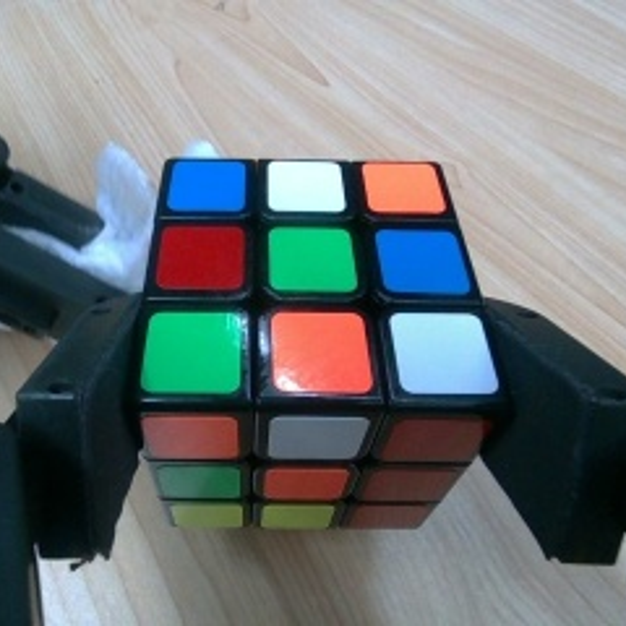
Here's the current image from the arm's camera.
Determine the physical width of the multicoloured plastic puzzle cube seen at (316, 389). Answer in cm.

The span of the multicoloured plastic puzzle cube seen at (316, 389) from edge to edge is 4.8 cm.

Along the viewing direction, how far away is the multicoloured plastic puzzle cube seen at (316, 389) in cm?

The multicoloured plastic puzzle cube seen at (316, 389) has a depth from the camera of 7.3 cm.

